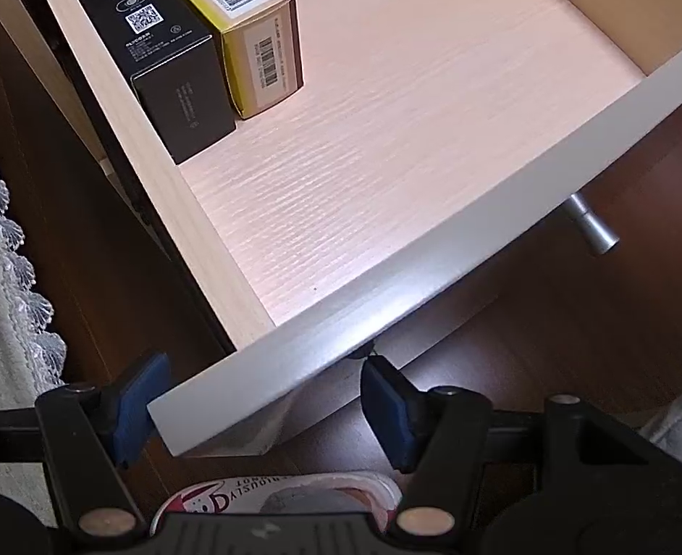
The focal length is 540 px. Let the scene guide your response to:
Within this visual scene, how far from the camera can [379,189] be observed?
0.287 meters

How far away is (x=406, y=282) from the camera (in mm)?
143

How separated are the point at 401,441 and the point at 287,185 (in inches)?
8.06

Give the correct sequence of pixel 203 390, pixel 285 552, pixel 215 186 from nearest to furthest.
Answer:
pixel 285 552
pixel 203 390
pixel 215 186

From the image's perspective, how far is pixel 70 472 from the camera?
0.069 m

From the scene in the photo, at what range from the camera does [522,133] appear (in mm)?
295

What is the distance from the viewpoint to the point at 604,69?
0.309 m

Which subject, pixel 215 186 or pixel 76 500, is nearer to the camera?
pixel 76 500

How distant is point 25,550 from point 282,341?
9.1cm

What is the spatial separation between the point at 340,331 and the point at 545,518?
83 millimetres

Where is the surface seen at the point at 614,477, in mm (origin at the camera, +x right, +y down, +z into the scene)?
(42, 30, 70)

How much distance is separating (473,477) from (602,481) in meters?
0.020

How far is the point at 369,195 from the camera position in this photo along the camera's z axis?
11.26 inches

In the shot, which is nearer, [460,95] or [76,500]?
[76,500]

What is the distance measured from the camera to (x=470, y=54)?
311 millimetres

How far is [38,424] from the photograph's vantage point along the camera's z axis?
3.40 inches

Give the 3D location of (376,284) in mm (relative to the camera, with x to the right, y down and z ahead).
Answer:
(9, 2, 143)
